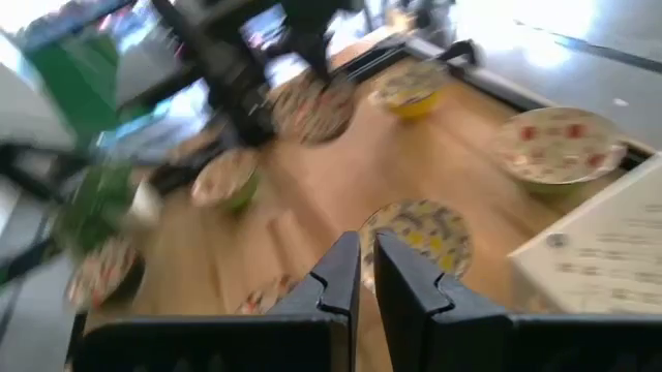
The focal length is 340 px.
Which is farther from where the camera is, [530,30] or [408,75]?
[530,30]

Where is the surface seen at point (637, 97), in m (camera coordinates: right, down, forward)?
(1.332, -0.391, 1.474)

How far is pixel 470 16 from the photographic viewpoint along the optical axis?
2464mm

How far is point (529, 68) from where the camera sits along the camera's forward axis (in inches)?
73.23

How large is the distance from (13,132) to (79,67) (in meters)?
2.496

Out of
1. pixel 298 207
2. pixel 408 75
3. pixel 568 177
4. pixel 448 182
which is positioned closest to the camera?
pixel 568 177

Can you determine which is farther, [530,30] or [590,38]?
[530,30]

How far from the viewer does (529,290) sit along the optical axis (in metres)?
0.200

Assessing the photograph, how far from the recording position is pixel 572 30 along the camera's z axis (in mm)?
1944

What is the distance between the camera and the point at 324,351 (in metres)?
0.035

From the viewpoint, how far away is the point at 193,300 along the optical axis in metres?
0.469

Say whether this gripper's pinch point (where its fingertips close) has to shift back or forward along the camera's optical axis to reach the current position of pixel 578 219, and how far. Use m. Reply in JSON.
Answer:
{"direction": "forward", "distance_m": 0.093}

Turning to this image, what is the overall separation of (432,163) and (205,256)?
37.3 centimetres

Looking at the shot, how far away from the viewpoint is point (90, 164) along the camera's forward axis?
0.562 meters

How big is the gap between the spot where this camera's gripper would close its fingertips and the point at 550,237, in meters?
0.150

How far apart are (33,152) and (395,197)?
0.588 metres

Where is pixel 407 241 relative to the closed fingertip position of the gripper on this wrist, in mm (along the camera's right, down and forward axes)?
(72, 48, 289)

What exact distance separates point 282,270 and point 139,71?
1.014m

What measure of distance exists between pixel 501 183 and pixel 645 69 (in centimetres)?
177.3

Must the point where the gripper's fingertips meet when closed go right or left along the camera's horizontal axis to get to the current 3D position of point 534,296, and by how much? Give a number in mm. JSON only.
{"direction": "right", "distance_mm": 105}

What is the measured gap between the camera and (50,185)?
1.891 feet

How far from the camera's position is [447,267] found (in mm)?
357

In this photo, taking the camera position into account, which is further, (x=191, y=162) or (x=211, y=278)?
(x=191, y=162)

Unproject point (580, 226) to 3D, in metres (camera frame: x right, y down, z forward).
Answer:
(0.146, 0.025, 0.199)

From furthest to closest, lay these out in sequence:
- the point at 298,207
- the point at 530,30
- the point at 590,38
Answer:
the point at 530,30, the point at 590,38, the point at 298,207

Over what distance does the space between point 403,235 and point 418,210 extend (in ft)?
0.120

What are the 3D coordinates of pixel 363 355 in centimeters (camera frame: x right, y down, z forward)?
(2.7, 17.5, 34.3)
